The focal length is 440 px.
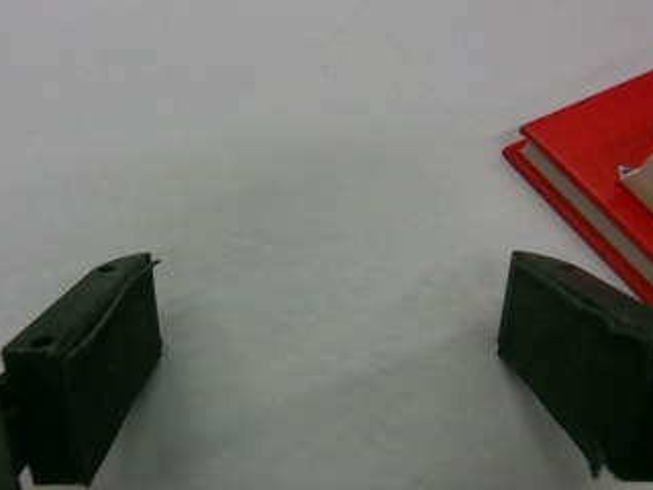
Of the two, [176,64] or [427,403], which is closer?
[427,403]

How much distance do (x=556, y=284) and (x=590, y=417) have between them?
0.020 metres

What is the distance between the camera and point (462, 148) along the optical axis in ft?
0.436

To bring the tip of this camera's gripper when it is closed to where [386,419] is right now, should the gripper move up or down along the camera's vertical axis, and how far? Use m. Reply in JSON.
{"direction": "down", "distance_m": 0.029}

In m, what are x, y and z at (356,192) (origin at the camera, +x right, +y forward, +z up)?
(0.008, 0.123, 0.014)

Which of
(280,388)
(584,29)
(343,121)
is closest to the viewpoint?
(280,388)

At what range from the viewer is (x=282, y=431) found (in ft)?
0.302

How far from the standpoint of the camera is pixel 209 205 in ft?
0.387

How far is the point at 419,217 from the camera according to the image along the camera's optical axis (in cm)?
12.0

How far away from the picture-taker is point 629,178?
0.112m

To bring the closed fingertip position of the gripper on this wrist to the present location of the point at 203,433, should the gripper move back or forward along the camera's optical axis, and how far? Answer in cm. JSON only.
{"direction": "back", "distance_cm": 2.3}

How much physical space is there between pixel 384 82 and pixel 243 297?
0.085m

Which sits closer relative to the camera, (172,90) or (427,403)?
(427,403)

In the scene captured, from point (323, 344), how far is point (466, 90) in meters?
0.096

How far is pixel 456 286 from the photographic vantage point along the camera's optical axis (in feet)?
0.364

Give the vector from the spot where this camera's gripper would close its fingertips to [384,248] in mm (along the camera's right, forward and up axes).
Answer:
(13, 1, 7)

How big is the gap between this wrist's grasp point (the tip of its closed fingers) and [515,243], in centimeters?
4.8

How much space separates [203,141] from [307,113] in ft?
0.108

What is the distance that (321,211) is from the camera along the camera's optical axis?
0.119 meters

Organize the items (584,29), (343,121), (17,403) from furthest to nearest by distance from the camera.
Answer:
(584,29) > (343,121) > (17,403)

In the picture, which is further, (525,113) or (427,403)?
(525,113)

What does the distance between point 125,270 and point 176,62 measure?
0.095m

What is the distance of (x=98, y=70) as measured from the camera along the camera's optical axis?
0.140 metres

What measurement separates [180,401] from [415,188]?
0.081 meters

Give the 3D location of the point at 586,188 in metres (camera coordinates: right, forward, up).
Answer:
(0.065, 0.114, 0.014)

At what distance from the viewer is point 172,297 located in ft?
0.344

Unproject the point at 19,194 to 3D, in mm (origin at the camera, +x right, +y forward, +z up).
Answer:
(-85, 116, 14)
